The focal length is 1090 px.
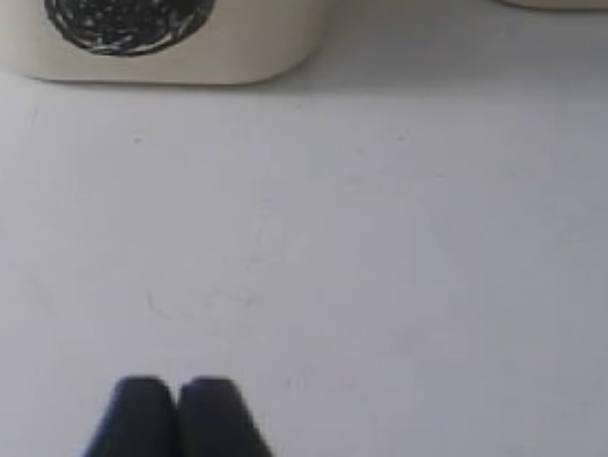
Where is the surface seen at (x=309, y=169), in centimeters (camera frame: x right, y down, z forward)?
(0.2, -2.2, 41.9)

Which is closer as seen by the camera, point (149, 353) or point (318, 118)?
point (149, 353)

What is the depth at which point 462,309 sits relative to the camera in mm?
368

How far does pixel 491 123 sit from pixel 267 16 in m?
0.10

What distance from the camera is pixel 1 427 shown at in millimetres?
306

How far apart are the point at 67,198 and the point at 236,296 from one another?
3.06 inches

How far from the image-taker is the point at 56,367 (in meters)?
0.33

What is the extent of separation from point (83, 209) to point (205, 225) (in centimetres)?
4.4

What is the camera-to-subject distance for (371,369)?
34.2cm

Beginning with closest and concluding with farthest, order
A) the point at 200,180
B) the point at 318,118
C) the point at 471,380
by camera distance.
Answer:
the point at 471,380, the point at 200,180, the point at 318,118

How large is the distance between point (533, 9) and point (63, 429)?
33.0 cm

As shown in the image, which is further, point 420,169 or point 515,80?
point 515,80

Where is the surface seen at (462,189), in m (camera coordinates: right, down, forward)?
(0.059, -0.015, 0.419)

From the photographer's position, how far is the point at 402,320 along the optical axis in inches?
14.17

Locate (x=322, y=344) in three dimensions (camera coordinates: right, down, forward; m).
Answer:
(0.006, 0.036, 0.347)

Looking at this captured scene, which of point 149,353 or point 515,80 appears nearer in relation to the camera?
point 149,353

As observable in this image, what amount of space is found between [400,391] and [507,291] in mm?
63

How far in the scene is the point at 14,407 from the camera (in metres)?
0.31

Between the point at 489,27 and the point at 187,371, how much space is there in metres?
0.26

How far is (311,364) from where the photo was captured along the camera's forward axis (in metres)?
0.34

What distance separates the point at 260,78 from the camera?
456mm

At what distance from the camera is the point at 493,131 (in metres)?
0.45

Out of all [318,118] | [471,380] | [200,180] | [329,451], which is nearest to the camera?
[329,451]
